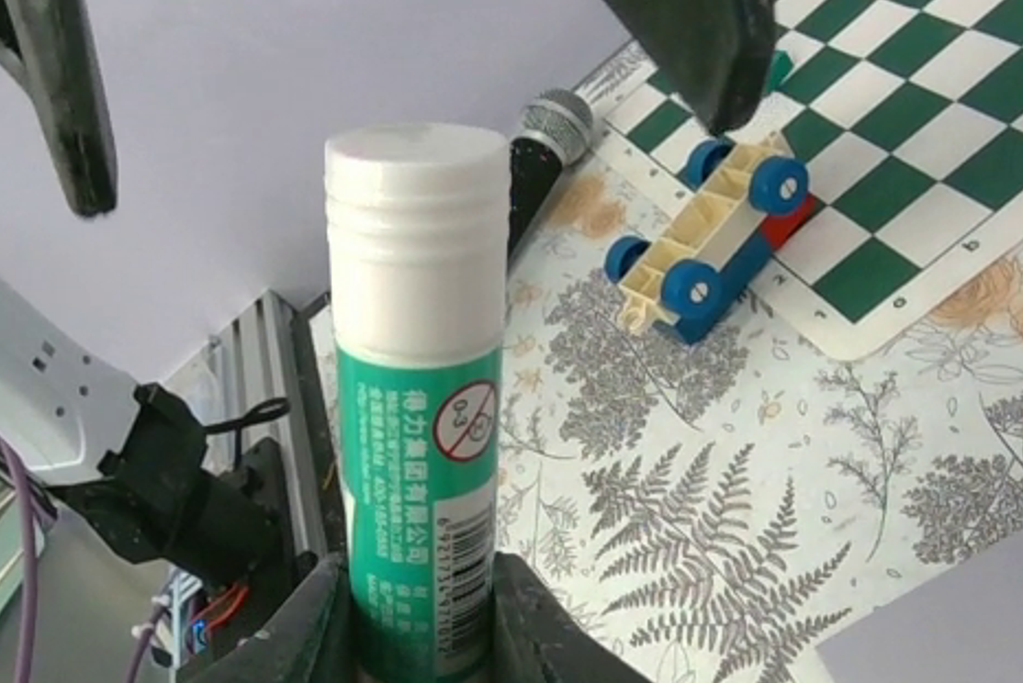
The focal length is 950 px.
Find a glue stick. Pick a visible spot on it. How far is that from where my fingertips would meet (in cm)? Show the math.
Where the fingertips would meet: pixel (423, 571), depth ≈ 14.9 cm
Glue stick: pixel (416, 174), depth ≈ 9.2 cm
Ahead = object depth - fingertip depth = 9.2 - 14.9 = -5.7 cm
Right of the fingertips ≈ 0.0 cm
Down from the fingertips ≈ -4.6 cm
Distance = √(ahead² + right² + down²) = √((-5.7)² + 0.0² + (-4.6)²) = 7.3 cm
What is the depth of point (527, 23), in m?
0.758
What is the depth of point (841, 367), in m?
0.420
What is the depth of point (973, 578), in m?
0.335
